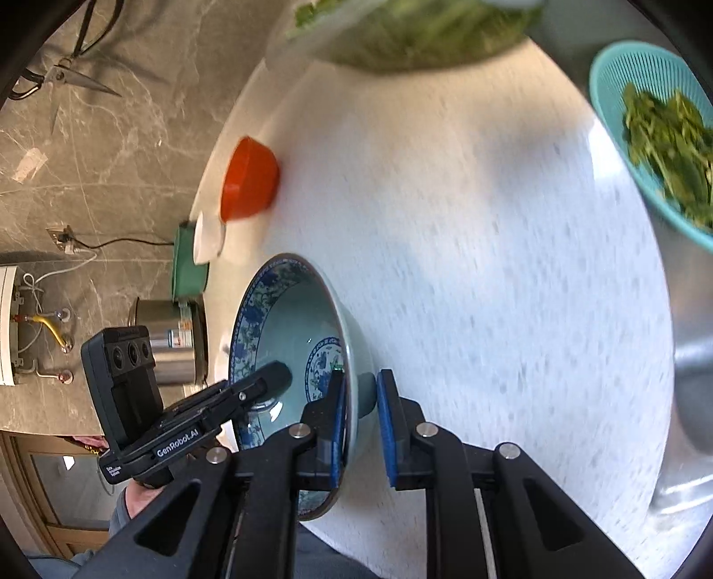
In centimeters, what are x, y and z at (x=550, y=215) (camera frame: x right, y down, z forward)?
(7.8, -3.7, 8.7)

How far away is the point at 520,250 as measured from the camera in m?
0.10

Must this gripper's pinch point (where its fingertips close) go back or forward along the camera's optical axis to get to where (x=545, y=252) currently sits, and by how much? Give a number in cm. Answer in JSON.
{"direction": "back", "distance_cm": 3.9}

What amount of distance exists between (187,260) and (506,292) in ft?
2.07

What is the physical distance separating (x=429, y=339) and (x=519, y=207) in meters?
0.08

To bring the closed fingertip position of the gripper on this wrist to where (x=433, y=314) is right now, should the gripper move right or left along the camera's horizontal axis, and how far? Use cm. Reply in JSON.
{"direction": "right", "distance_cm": 3.6}

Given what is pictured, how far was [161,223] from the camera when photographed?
0.54m

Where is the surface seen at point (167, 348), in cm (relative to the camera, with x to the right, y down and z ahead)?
(-43.2, 9.2, 50.9)

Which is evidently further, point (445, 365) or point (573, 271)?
point (445, 365)

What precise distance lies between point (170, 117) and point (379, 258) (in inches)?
16.18

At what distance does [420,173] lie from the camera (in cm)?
13.7

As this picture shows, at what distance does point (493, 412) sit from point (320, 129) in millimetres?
259

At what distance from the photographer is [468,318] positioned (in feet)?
0.39

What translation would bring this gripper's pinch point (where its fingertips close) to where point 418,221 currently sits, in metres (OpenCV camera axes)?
(0.031, -0.083, 0.011)

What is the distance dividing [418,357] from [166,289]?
91.2cm

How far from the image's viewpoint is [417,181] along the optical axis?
13.9 centimetres

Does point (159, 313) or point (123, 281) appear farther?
point (123, 281)

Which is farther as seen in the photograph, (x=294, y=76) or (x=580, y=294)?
(x=294, y=76)

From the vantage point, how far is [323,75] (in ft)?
0.72

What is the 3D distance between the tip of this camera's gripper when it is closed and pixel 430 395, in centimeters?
3.7

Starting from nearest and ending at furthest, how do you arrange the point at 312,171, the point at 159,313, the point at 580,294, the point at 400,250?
the point at 580,294 → the point at 400,250 → the point at 312,171 → the point at 159,313

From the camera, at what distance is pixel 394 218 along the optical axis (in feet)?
0.50

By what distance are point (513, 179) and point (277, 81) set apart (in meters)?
0.34

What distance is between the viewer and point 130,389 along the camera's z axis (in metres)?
0.11

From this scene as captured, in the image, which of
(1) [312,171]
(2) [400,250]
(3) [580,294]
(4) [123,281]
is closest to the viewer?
(3) [580,294]

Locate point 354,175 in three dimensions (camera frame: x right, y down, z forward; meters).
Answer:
(-0.003, -0.094, 0.179)

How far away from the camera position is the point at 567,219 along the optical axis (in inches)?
3.21
